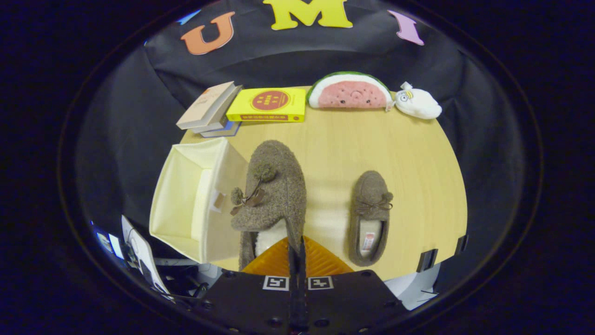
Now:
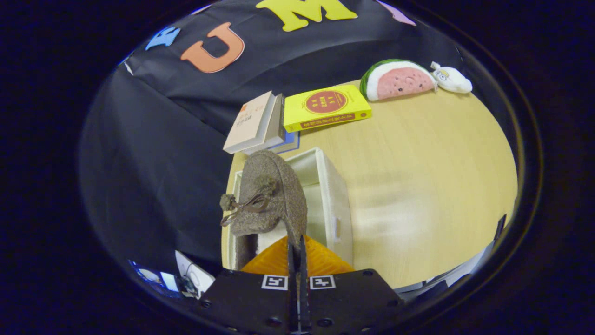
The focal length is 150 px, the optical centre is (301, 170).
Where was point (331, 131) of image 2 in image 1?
[262, 127]
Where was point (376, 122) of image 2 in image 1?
[306, 127]
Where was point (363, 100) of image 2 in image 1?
[302, 105]
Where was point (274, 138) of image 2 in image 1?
[216, 124]
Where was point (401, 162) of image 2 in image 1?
[308, 165]
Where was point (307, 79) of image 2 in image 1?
[273, 76]
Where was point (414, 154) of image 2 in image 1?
[325, 161]
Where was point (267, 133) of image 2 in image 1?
[212, 117]
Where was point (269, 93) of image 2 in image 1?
[231, 83]
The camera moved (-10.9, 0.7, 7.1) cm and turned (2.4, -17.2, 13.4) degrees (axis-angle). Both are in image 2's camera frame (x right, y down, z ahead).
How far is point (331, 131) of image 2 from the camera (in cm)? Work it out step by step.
In image 1: (262, 127)
Lens distortion: too large to triangulate
Depth by eye: about 44.3 cm
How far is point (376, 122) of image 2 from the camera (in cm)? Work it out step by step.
In image 1: (306, 127)
Lens distortion: too large to triangulate
Depth by eye: about 38.5 cm
